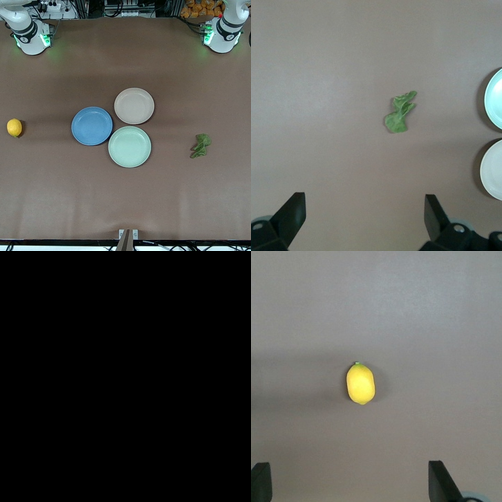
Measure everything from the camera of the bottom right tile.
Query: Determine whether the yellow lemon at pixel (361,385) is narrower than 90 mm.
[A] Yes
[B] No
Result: A
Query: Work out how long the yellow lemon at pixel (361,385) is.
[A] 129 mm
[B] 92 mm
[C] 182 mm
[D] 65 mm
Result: B
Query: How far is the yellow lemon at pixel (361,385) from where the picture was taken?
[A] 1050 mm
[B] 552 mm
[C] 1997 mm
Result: B
